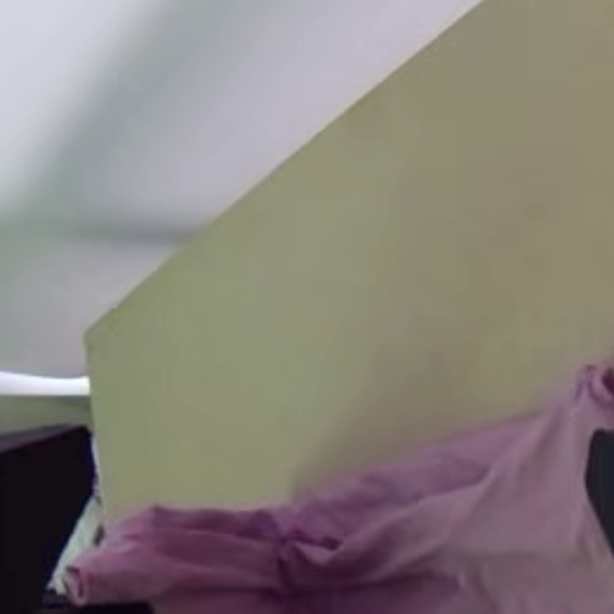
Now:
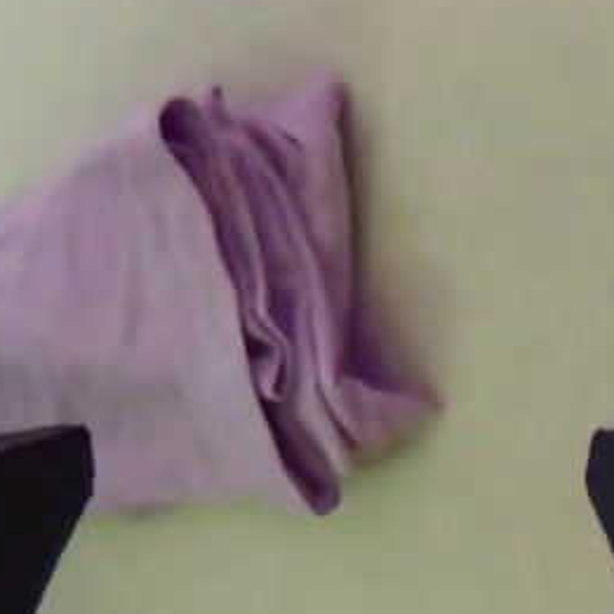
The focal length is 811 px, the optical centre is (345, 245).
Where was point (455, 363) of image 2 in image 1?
out of view
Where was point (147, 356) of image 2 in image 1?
[555, 548]
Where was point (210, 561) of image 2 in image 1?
out of view
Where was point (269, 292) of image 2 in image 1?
out of view
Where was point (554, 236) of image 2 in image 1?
out of view
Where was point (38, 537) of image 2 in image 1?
on the gripper
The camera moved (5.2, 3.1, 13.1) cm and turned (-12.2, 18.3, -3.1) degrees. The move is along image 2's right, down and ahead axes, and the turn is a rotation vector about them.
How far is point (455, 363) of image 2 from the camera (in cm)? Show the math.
Match in image 1: out of view, so can't triangulate
Estimated depth ≈ 25.7 cm
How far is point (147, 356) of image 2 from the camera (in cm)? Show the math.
Match in image 1: (555, 548)
Lens distortion: too large to triangulate
Estimated depth ≈ 33.2 cm
